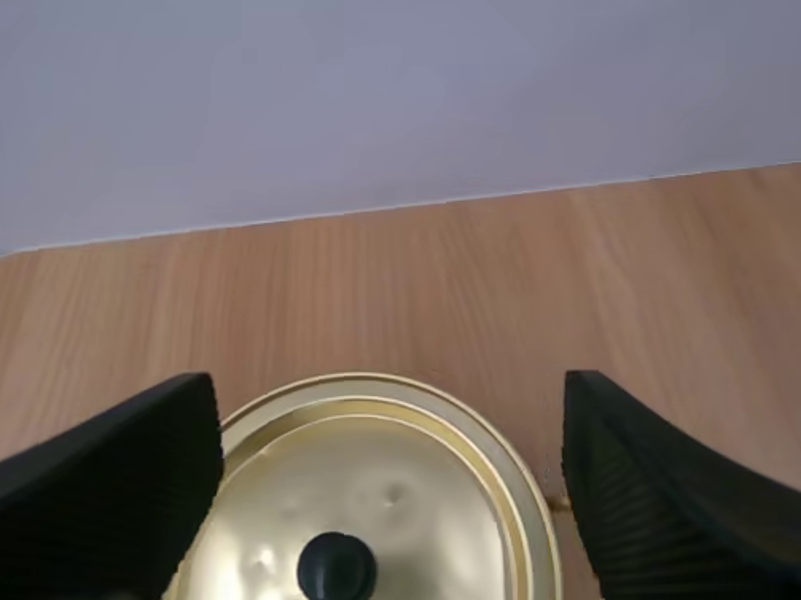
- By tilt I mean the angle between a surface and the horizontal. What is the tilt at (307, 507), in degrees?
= 9
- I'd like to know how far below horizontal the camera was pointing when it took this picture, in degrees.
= 61
